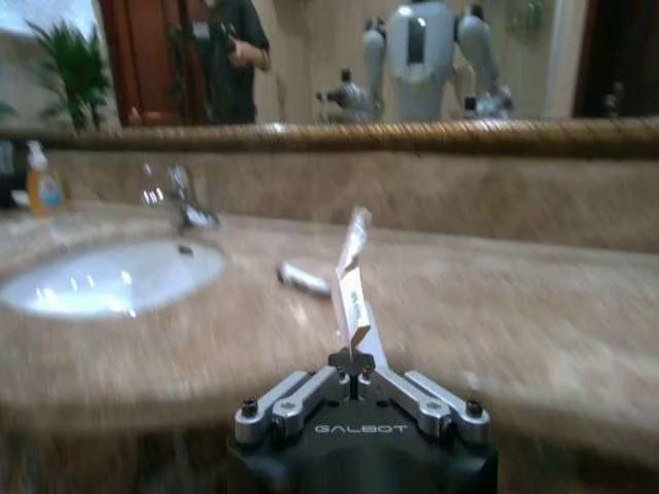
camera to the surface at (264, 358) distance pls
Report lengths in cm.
about 40.3 centimetres
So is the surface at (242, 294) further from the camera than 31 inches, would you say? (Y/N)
N
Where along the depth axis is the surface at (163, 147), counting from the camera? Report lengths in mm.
about 920 millimetres
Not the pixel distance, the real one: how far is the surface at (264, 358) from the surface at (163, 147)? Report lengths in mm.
about 717 millimetres
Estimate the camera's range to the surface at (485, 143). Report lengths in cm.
about 64.1 centimetres
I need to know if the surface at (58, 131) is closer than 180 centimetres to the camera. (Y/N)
Y
